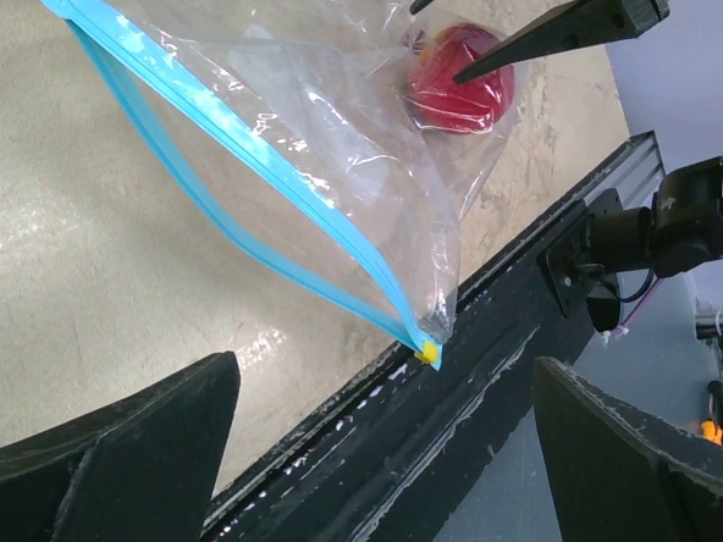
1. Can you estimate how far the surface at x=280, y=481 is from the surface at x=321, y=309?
0.10 m
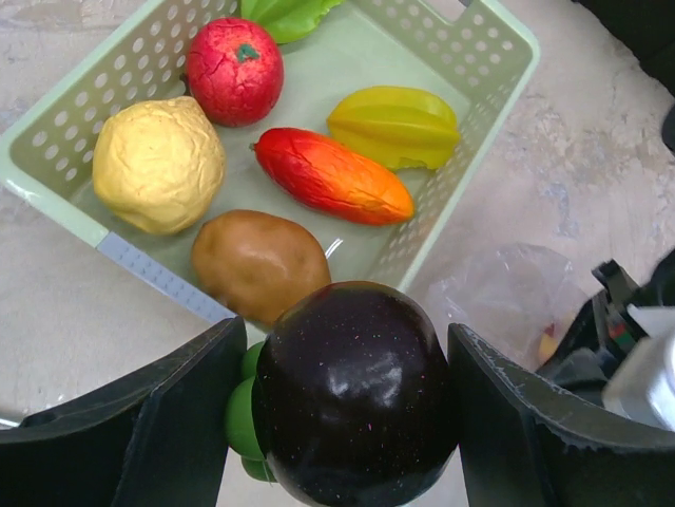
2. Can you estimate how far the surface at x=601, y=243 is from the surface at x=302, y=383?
0.40 m
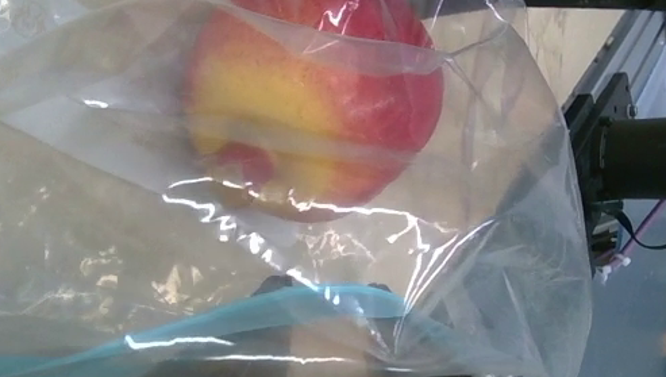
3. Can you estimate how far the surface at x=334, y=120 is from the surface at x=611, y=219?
0.39 m
